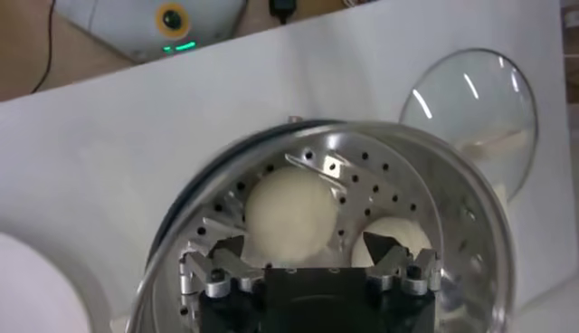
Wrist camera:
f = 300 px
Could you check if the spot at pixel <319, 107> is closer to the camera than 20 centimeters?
No.

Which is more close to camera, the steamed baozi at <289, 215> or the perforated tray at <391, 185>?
The steamed baozi is closer to the camera.

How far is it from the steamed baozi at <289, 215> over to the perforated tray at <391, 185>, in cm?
My estimate is 10.5 centimeters.

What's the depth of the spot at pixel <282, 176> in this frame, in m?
Around 0.251 meters.

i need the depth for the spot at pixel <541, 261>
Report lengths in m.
It's roughly 0.587 meters from the lens.

